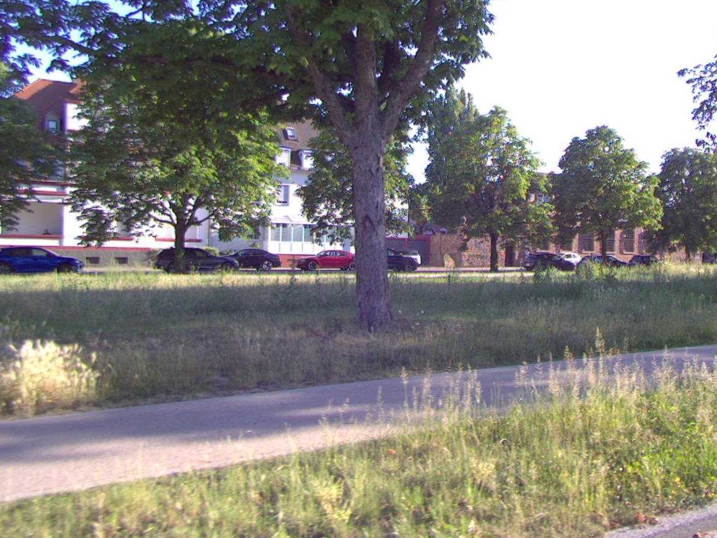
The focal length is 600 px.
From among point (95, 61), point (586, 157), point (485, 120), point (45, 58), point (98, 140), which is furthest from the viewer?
point (586, 157)

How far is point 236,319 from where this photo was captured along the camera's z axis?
7891 millimetres

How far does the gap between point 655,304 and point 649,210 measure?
1341 inches

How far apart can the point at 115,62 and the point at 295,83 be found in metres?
2.50

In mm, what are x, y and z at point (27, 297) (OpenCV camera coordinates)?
(-5071, 410, 10097)

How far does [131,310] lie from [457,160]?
30.3 m

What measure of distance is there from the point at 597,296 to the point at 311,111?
7464 millimetres

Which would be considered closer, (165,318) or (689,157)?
(165,318)

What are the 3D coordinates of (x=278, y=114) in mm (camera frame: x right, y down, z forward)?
(-1720, -3265, 13387)

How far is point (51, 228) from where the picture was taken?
4162cm

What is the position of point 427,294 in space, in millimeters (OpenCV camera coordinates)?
(1466, 511, 12592)

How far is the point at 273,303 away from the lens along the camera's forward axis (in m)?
11.0

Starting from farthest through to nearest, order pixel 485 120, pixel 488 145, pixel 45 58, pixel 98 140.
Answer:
1. pixel 488 145
2. pixel 485 120
3. pixel 98 140
4. pixel 45 58

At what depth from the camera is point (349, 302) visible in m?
10.8

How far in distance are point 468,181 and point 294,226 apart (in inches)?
709

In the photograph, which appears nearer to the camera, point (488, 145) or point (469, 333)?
point (469, 333)

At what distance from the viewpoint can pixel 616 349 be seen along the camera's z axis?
7489 mm

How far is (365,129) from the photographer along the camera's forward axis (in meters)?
8.55

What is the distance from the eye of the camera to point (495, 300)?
11512 mm

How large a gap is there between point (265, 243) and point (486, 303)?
37859mm

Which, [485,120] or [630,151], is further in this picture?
[630,151]

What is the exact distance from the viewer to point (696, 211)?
44.9 meters

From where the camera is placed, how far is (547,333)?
817 cm
